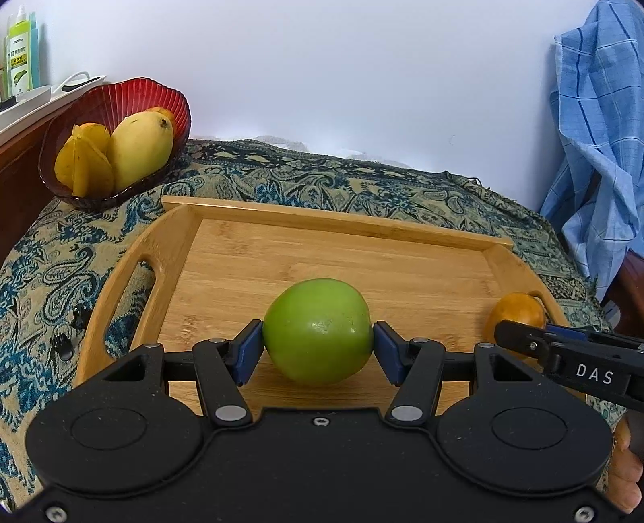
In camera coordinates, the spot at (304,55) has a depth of 43 cm.
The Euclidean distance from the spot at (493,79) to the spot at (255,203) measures 52 cm.
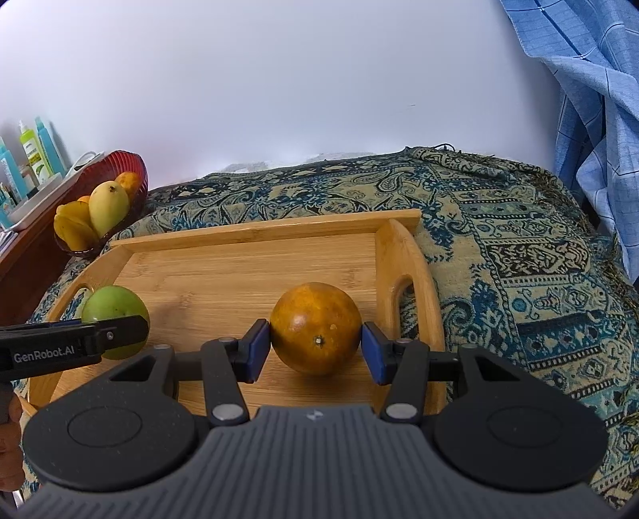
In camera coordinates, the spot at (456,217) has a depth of 28 cm.
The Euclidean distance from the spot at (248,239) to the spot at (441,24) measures 46 cm.
